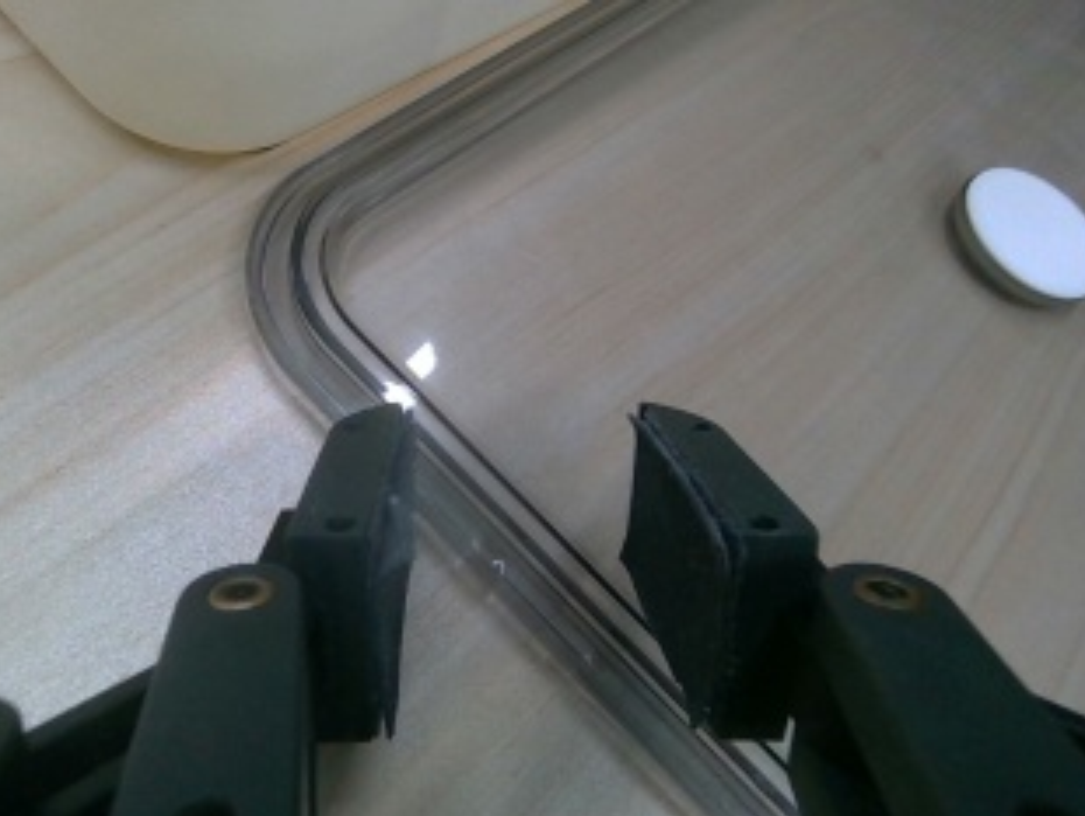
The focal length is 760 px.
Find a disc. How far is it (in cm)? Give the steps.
Location: (1030, 236)
Edge pixels: (969, 182), (1083, 296)
Apparent span = √((1083 − 969)² + (296 − 182)²) = 161 px
Real span ≈ 3.5 cm
Depth = focal length × real span ÷ apparent span = 760 × 3.5 ÷ 161 = 16.5 cm
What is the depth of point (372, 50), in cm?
12.9
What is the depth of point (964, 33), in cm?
21.6
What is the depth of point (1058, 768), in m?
0.049
